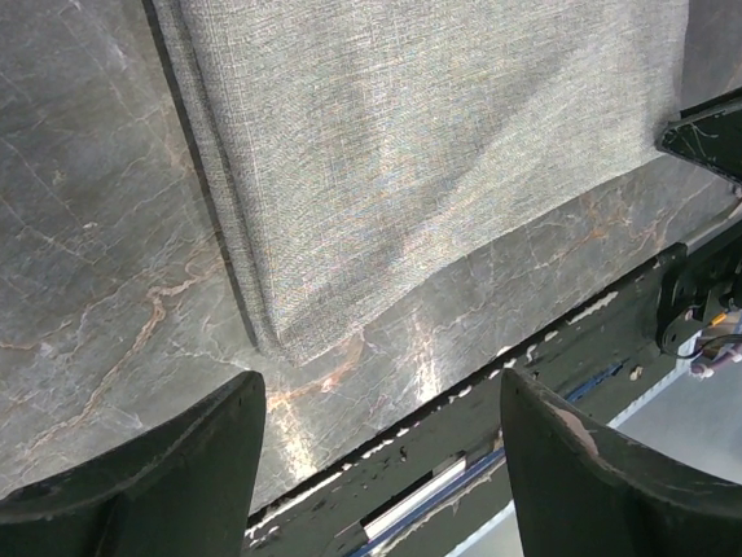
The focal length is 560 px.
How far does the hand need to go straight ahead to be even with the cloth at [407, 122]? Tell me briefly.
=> Approx. 106 mm.
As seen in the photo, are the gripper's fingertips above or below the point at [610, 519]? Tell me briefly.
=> The gripper's fingertips appear above the point at [610, 519] in the photo.
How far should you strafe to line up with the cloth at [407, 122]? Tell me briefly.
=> 10 mm right.
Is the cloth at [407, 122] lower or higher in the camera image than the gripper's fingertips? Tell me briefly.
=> The cloth at [407, 122] is higher in the camera image.
